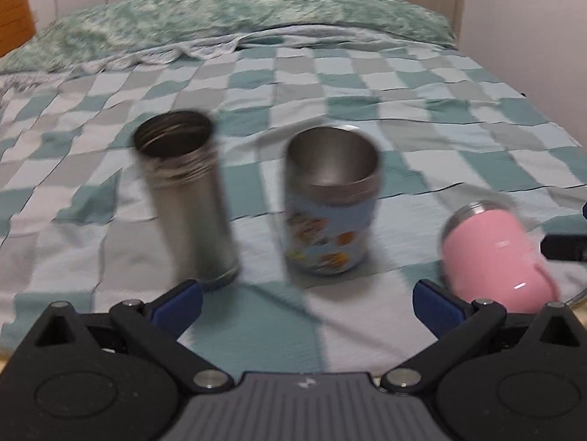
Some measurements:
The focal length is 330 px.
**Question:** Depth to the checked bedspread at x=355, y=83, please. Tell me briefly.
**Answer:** Maybe 703 mm.

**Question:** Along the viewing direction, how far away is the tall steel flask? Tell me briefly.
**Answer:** The depth is 213 mm.

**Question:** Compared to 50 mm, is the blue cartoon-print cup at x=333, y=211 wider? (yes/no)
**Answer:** Yes.

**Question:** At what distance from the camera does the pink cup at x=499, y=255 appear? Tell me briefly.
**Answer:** Roughly 213 mm from the viewpoint.

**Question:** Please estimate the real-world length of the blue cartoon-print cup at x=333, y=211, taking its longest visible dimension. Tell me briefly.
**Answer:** Maybe 128 mm.

